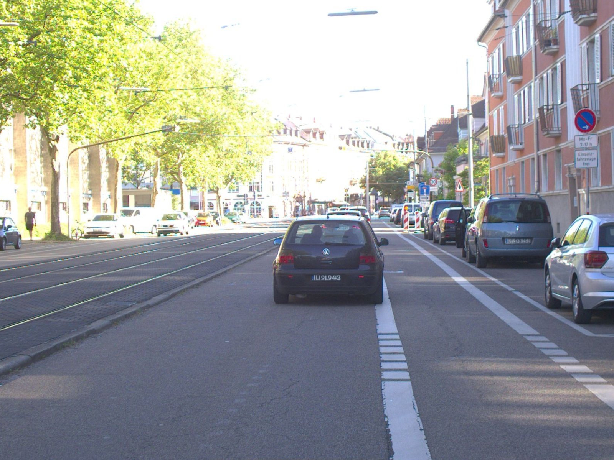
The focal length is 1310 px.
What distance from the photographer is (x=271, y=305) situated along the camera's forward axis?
20.3 metres

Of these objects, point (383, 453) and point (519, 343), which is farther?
point (519, 343)

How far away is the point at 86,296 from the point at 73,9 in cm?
3188

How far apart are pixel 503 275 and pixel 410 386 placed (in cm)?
1780

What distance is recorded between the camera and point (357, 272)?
19357 millimetres

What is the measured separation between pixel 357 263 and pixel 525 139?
149ft

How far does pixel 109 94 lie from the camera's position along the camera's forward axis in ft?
224

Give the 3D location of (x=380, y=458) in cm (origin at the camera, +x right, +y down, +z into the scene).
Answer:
(45, 139, 805)

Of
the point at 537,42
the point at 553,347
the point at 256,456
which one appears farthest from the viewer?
the point at 537,42

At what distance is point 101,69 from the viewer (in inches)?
2105

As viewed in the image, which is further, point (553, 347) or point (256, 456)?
point (553, 347)

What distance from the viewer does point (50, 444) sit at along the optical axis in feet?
27.9

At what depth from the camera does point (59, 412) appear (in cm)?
994

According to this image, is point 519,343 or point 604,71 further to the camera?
point 604,71

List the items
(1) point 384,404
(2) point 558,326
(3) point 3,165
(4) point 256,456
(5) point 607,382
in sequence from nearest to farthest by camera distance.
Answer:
(4) point 256,456, (1) point 384,404, (5) point 607,382, (2) point 558,326, (3) point 3,165

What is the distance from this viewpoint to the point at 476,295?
887 inches

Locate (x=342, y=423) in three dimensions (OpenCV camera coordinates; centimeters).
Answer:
(25, 136, 932)

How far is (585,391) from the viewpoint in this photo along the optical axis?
36.2 ft

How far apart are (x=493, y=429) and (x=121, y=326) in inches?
328

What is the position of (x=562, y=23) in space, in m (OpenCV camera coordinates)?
(9.72, -7.80, 50.11)

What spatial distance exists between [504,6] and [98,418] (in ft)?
215

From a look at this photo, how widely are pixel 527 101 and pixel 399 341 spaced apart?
4798cm

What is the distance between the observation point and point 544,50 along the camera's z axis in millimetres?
54685
